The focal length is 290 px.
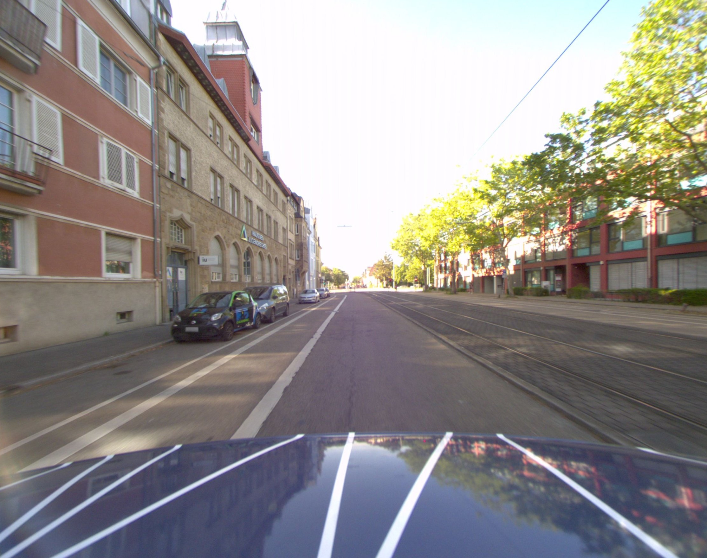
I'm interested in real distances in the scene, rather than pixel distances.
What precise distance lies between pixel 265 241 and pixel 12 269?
2009cm

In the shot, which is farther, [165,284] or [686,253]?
[686,253]

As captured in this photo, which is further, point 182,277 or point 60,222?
point 182,277

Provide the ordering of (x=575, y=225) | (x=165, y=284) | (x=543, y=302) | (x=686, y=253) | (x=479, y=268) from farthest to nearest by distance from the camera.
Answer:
(x=479, y=268) → (x=575, y=225) → (x=543, y=302) → (x=686, y=253) → (x=165, y=284)

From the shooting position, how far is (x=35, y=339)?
731 cm

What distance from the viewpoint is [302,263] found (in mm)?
41142

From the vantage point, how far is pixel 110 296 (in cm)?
961

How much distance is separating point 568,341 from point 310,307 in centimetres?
1822

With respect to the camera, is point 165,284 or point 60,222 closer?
point 60,222

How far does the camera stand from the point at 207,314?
856 centimetres

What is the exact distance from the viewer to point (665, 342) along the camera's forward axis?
23.3 feet

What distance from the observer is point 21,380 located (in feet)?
17.8

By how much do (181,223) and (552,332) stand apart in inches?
620

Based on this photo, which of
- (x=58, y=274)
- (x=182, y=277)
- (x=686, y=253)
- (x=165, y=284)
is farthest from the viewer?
(x=686, y=253)

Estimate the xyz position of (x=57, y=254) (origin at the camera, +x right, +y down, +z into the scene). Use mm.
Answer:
(-8239, -675, 7976)

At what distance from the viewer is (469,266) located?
5218cm

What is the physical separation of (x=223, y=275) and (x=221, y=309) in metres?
10.5

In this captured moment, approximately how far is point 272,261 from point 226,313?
69.2ft

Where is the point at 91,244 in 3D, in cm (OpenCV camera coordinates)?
(-825, -107, 904)

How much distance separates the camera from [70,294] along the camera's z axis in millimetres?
8230

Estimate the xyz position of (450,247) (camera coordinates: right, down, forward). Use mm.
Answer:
(13248, -4273, 39804)

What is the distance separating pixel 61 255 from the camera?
26.6ft

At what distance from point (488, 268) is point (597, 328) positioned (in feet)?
122
